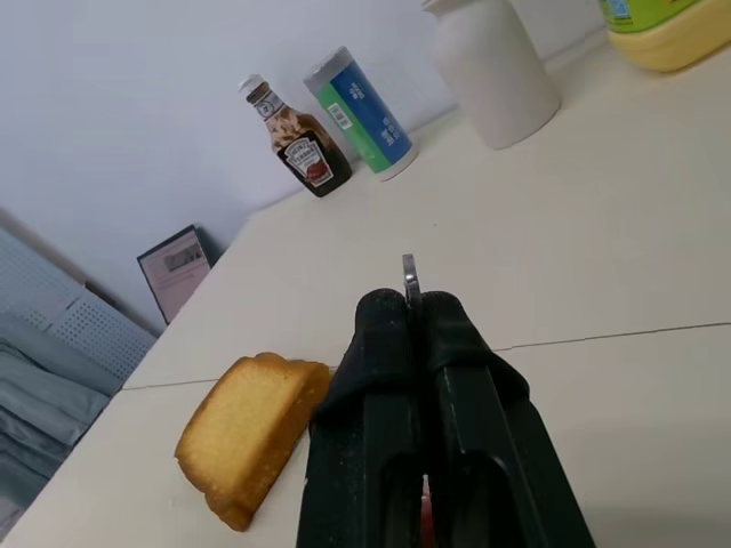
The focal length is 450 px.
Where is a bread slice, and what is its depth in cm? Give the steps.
Pixel: (240, 438)
Endpoints: (206, 495), (286, 361)
Size in pixels = √((286 − 206)² + (495 − 361)²) = 156 px
Actual size ≈ 10.1 cm
Depth = focal length × actual size ÷ size in pixels = 450 × 10.1 ÷ 156 = 29.1 cm
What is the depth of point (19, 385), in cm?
114.5
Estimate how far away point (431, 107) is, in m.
0.579
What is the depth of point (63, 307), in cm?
132.4
